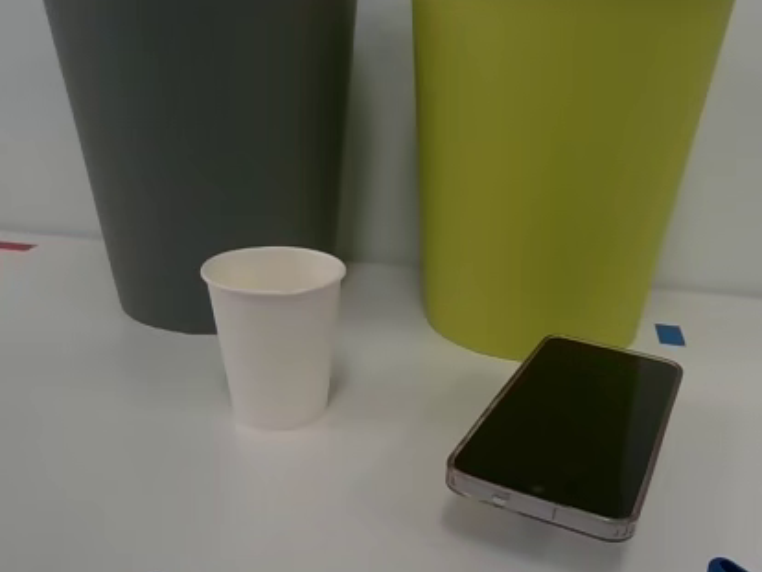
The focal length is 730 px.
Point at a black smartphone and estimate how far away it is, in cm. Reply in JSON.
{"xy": [573, 431], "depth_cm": 33.0}
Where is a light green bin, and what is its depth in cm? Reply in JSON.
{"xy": [560, 149], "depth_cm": 40.7}
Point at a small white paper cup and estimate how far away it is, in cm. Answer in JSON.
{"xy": [275, 333], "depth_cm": 35.2}
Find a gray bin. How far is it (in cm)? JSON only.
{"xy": [197, 129], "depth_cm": 41.4}
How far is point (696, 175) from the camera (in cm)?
57.6
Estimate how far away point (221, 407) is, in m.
0.407
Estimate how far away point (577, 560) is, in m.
0.310
